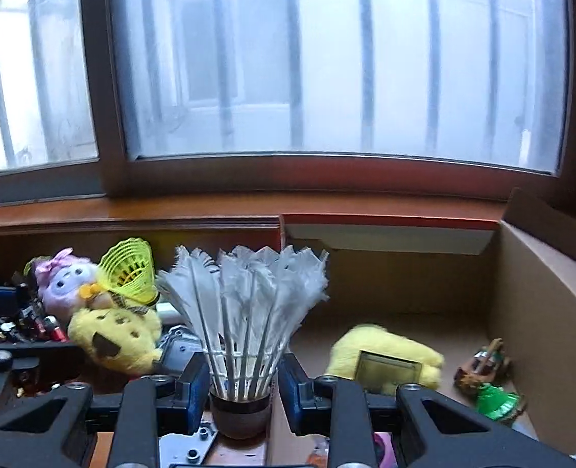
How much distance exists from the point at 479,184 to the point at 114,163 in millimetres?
517

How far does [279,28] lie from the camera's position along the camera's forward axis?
0.548 meters

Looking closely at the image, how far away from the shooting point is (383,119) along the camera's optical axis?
60.7 centimetres

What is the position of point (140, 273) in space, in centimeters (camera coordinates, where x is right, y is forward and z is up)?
(-14.2, 34.6, -3.7)

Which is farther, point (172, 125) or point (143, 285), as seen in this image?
point (172, 125)

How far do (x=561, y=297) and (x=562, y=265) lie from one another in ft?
0.246

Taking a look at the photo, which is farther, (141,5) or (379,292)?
(141,5)

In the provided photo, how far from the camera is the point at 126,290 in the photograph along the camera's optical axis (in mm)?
341

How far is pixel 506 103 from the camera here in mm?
577

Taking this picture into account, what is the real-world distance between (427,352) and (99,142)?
480 millimetres

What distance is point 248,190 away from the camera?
50.5 centimetres

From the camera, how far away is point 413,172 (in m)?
0.492

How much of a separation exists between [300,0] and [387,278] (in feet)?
1.470

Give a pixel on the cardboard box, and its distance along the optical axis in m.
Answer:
(547,303), 0.275 m

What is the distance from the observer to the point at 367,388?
27.8 centimetres

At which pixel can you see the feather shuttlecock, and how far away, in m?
[243,324], 0.129 m

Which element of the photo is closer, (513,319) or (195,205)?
(513,319)

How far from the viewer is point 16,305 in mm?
176

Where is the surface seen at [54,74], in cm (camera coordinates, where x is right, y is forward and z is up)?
(-42.0, 56.5, 31.2)
